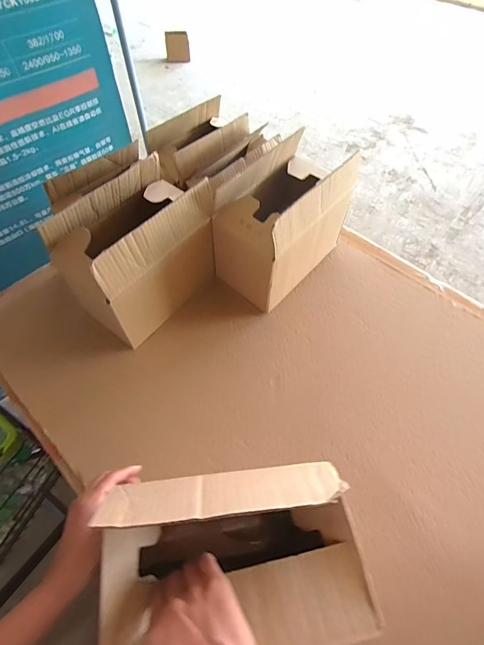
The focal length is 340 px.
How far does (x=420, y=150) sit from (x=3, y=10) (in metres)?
2.249

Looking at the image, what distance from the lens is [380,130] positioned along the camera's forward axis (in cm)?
223.9

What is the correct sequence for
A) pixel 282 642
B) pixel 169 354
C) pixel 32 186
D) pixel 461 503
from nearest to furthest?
1. pixel 282 642
2. pixel 461 503
3. pixel 169 354
4. pixel 32 186

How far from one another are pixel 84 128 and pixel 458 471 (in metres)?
1.034

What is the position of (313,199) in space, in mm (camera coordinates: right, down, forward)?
(105, -183, 500)

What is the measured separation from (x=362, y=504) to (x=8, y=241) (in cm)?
100.1

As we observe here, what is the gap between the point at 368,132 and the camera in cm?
222.1

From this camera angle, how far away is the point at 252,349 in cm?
61.2

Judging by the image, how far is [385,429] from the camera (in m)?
0.547

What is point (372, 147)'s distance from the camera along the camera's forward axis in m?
2.153

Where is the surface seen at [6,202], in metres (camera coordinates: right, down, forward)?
(-0.587, -0.301, 0.825)

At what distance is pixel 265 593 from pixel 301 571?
38 mm

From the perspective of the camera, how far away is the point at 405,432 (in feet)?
1.784

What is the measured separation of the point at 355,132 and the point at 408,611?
97.47 inches

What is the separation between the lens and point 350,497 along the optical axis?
1.622ft

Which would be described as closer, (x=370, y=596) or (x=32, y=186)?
(x=370, y=596)

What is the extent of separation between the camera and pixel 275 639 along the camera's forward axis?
0.976 feet

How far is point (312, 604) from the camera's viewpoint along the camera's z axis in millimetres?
313

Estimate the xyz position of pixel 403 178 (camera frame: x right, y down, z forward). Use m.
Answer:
(0.950, -0.853, 2.000)

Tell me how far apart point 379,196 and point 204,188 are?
1.720 meters

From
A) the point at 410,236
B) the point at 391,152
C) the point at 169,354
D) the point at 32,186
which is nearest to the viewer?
the point at 169,354

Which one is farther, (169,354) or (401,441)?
(169,354)
